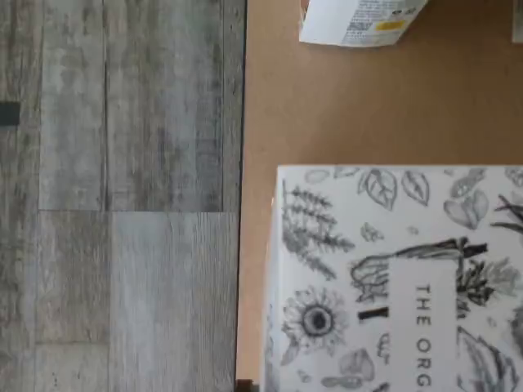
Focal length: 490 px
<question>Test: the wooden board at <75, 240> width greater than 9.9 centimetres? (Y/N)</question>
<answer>N</answer>
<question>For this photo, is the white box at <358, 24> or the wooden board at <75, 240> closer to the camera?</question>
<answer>The white box</answer>
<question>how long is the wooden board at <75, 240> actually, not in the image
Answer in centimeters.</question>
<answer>9.5 centimetres</answer>
